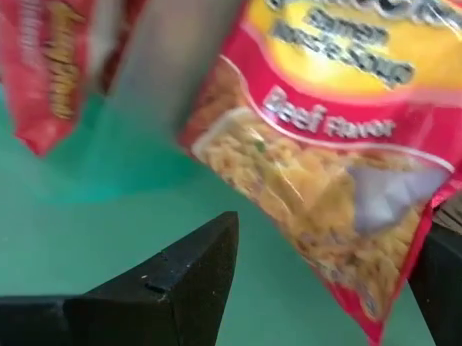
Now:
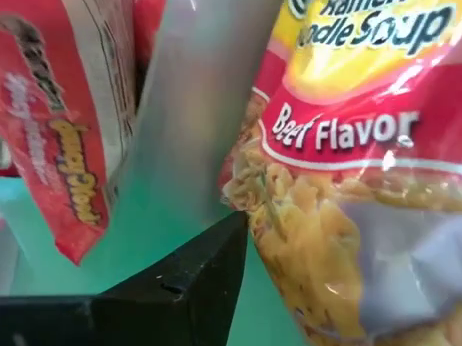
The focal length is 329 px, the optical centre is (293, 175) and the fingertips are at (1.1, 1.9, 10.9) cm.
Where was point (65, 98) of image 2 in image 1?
out of view
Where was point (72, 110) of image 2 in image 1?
out of view
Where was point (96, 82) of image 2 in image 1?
out of view
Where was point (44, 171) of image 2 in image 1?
[31, 52]
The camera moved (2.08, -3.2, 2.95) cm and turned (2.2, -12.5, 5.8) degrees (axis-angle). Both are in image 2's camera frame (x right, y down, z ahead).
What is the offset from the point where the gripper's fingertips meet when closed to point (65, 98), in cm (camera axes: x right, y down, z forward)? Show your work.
Same point in image 1: out of view, so can't triangulate
Estimated depth ~ 10.4 cm
Right of the camera = (x - centre x) * depth / focal length = (65 - 293) * 10.4 / 329 = -7.2 cm
Down from the camera = (y - centre y) * depth / focal length = (98 - 175) * 10.4 / 329 = -2.4 cm
Offset = (right, down, depth) - fingertips = (-7.2, -2.4, 10.4) - (1.1, 1.9, 10.9) = (-8.3, -4.3, -0.5) cm
Would the fingertips close on that exact spot? no
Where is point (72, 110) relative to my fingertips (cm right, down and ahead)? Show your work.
Same point in image 1: out of view, so can't triangulate
Estimated depth ~ 10.8 cm
Right of the camera ~ -7.4 cm
Down from the camera ~ -2.2 cm
Offset = (right, down, depth) - fingertips = (-7.4, -2.2, 10.8) - (1.1, 1.9, 10.9) = (-8.5, -4.1, -0.1) cm
Would the fingertips close on that exact spot? no
